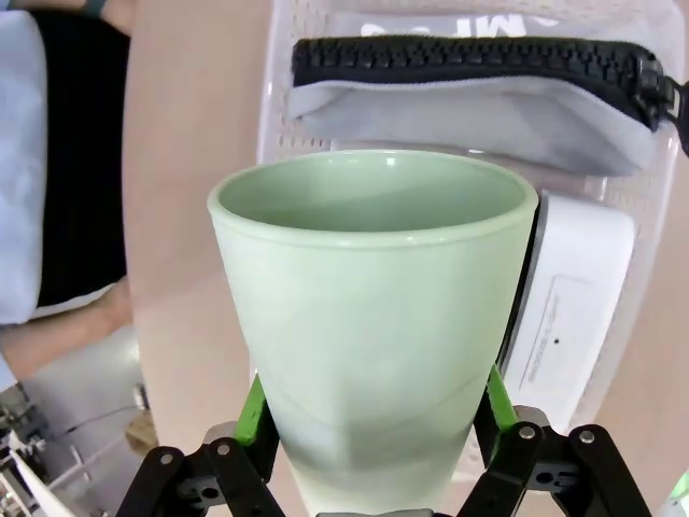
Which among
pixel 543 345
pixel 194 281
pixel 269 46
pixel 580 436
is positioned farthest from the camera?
pixel 194 281

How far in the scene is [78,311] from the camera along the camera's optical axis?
0.409 m

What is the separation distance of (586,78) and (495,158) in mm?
110

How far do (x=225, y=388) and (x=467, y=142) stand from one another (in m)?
0.320

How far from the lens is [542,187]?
0.719ft

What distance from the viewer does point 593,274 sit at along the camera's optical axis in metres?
0.163

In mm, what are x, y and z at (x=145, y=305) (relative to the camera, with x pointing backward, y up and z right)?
(-387, -44, -217)

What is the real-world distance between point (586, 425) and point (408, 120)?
0.559 ft

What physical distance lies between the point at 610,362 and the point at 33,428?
416.5 centimetres

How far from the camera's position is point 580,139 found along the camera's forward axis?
0.503 ft

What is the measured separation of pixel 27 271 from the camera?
0.307 meters

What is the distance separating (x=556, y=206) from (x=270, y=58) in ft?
0.738

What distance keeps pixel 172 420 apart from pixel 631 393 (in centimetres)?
48.8

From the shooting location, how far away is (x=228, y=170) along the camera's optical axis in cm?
30.3

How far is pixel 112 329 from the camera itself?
446mm

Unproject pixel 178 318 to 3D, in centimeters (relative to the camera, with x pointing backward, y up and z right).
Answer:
(-37.1, -5.5, -17.0)

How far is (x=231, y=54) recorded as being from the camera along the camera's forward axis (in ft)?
0.899

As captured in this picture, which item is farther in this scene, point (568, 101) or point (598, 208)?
point (598, 208)

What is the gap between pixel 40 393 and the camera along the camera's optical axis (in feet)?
8.031

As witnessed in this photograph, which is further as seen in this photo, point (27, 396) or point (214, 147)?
point (27, 396)

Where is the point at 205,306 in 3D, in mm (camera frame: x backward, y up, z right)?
(-352, -40, -132)

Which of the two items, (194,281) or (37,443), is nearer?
(194,281)

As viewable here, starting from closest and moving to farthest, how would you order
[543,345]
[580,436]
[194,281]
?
[580,436] → [543,345] → [194,281]
